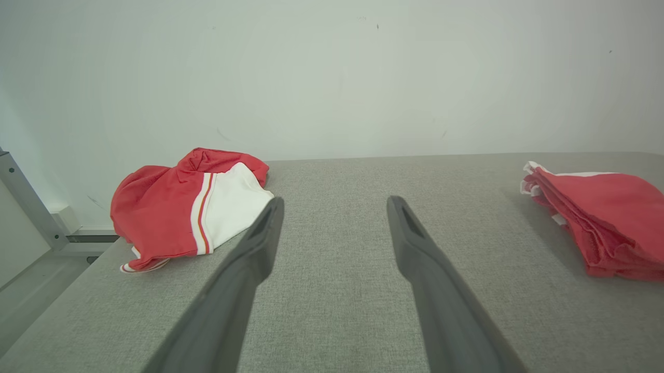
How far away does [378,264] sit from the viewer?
25.1 centimetres

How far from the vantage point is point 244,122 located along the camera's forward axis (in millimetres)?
637

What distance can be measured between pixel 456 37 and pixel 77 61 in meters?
0.898

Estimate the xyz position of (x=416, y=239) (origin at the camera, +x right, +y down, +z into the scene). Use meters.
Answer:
(0.028, 0.014, 0.084)

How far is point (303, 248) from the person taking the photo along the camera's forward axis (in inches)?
10.71

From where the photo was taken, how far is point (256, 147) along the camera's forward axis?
667mm

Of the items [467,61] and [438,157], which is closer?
[438,157]

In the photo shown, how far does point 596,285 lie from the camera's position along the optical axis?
21.9 cm

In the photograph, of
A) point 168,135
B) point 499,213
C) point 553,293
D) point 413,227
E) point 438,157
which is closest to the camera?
point 413,227

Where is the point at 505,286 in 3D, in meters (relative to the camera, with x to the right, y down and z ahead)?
(0.157, 0.081, 0.224)

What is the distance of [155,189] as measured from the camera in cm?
34.6

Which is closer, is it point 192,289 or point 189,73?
point 192,289

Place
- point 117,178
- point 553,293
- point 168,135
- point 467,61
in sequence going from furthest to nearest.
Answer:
point 117,178, point 168,135, point 467,61, point 553,293

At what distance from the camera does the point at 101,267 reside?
0.288 metres

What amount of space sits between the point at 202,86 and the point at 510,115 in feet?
2.541

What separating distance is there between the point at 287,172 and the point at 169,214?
0.200 m

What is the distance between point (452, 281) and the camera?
0.067 metres

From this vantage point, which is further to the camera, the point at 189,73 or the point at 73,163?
the point at 73,163

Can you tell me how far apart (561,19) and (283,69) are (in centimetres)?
64.1

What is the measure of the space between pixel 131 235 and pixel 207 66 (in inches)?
18.78

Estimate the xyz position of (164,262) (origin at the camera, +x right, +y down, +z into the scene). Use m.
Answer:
(-0.179, 0.070, 0.262)

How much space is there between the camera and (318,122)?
63.8 cm

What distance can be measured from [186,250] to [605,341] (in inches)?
14.87
